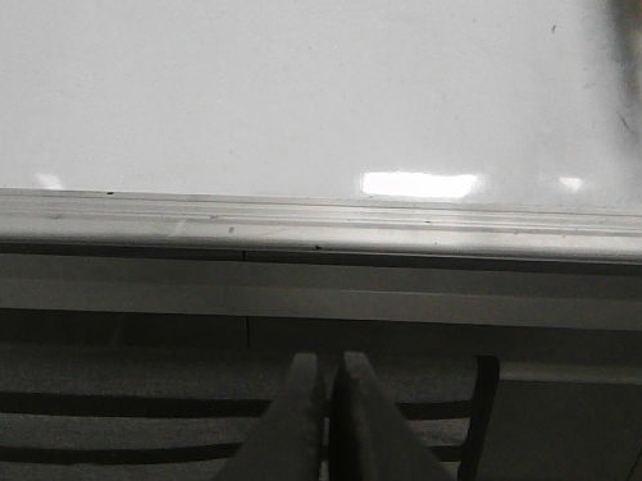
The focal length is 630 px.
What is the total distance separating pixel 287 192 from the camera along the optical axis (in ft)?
0.817

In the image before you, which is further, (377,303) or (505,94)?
(377,303)

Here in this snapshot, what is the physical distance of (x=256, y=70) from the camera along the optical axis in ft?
0.807

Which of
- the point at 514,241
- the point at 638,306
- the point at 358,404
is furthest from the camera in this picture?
the point at 638,306

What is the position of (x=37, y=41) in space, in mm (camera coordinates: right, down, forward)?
(-110, -78, 247)

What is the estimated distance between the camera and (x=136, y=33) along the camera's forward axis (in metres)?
0.246

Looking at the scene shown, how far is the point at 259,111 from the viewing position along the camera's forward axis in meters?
0.247

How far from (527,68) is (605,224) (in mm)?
68

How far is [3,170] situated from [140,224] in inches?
2.31

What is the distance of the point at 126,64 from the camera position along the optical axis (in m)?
0.247

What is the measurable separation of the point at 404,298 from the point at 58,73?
164 mm

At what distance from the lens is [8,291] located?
0.262 metres

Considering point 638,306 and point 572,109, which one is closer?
point 572,109

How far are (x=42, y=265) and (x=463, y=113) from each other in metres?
0.175

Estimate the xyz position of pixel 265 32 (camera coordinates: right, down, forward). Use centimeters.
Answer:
(-2.1, -8.1, 24.5)

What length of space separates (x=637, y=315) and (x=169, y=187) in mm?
202

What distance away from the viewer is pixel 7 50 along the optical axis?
248 millimetres

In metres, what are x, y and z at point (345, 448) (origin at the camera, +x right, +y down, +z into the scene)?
(0.003, 0.030, 0.091)

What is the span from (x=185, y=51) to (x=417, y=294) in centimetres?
13.4

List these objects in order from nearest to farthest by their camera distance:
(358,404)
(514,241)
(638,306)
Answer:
(358,404) < (514,241) < (638,306)

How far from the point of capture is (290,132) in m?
0.247

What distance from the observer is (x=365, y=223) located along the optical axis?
0.246 metres

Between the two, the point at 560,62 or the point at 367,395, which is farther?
the point at 560,62
